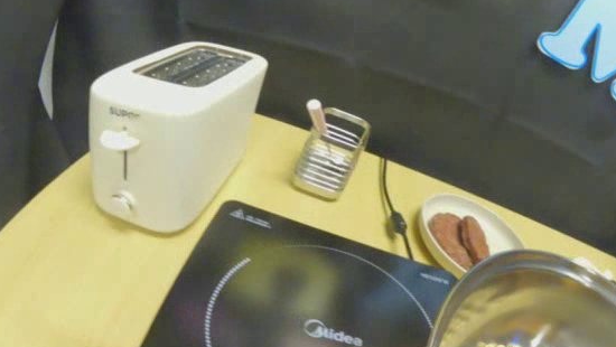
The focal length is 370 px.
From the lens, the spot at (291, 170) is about 56.7 centimeters away.
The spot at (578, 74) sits 53.9 centimeters from the camera.
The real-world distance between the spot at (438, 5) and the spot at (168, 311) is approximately 64.3 centimeters.
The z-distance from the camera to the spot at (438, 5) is 54.3 centimeters.
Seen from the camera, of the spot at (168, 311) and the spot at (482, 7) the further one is the spot at (482, 7).
